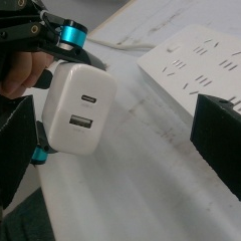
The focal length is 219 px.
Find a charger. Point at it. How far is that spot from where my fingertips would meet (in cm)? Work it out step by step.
Where the fingertips would meet: pixel (114, 132), depth ~ 11.2 cm
Charger: pixel (80, 108), depth ~ 12.1 cm
Forward = object depth - fingertip depth = 12.1 - 11.2 = 0.9 cm
Right of the fingertips ~ -1.8 cm
Down from the fingertips ~ -1.3 cm
Distance = sqrt(forward**2 + right**2 + down**2) = sqrt(0.9**2 + (-1.8)**2 + (-1.3)**2) = 2.4 cm
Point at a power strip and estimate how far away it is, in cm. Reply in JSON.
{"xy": [236, 65], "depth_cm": 19.1}
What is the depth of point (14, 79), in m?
0.188
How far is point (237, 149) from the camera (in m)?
0.082
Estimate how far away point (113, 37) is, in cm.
45.1
